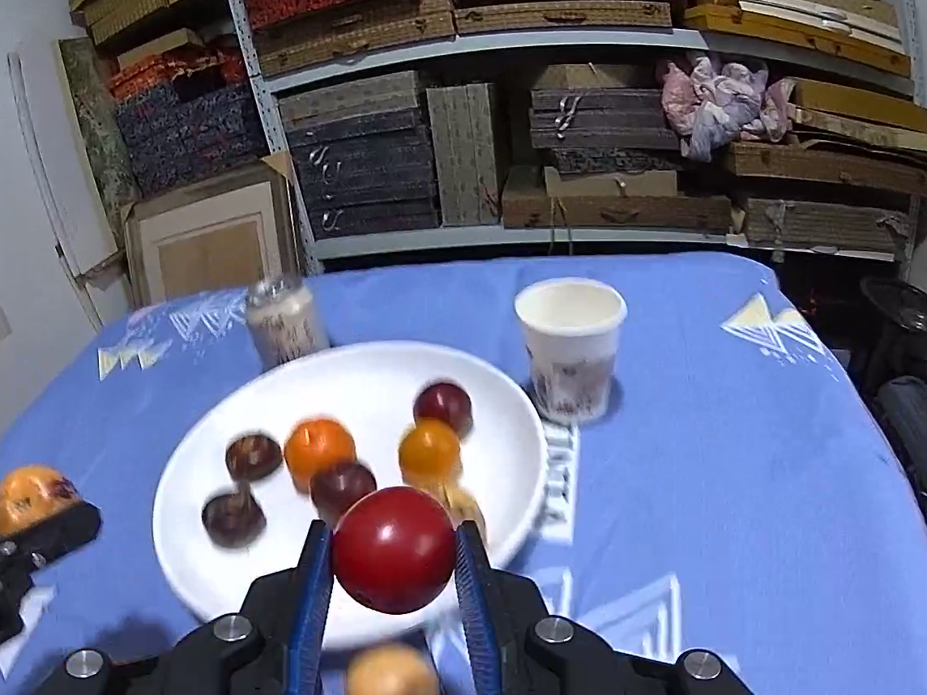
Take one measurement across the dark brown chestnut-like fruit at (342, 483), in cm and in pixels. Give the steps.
True size ≈ 3.7 cm
Opposite edges: (316, 507), (364, 465)
Size in the image = √((364 - 316)² + (507 - 465)²) = 64 px
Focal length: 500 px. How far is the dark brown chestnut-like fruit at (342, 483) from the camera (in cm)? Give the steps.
Distance from the camera = focal length · true size / size in the image = 500 · 3.7 / 64 = 28.9 cm
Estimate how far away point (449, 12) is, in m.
0.902
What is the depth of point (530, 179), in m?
1.274
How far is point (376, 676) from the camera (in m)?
0.196
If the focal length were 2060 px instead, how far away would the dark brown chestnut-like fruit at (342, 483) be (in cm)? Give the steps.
Distance from the camera = focal length · true size / size in the image = 2060 · 3.7 / 64 = 119.1 cm
